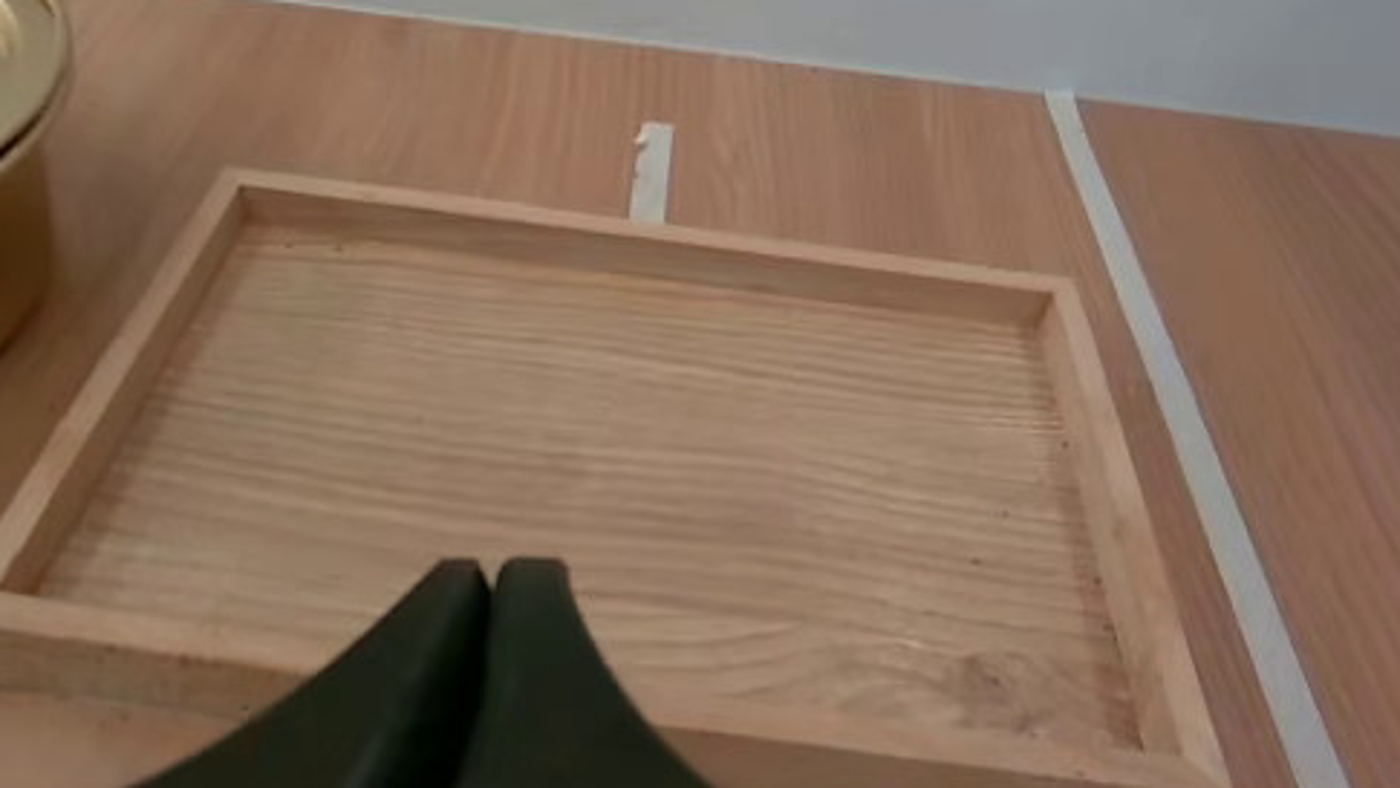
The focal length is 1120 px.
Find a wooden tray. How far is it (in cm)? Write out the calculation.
Location: (832, 483)
Edges: (61, 424), (1160, 571)
Apparent span = sqrt((1160 - 61)^2 + (571 - 424)^2) = 1109 px
Actual span ≈ 26.0 cm
Depth = focal length * actual span / apparent span = 1120 * 26.0 / 1109 = 26.3 cm
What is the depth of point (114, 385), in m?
0.273
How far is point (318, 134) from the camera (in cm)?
40.0
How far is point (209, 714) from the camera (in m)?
0.235
